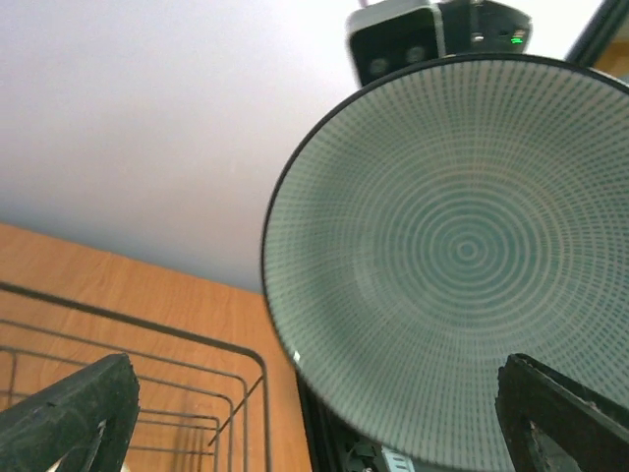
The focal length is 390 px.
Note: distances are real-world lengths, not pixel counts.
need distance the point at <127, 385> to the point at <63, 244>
66.0 cm
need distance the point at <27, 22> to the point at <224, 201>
38.6 cm
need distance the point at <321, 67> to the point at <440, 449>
61.7 cm
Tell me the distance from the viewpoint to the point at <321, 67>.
63.1 cm
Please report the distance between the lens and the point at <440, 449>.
12.3 cm
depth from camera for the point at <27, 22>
55.3 cm
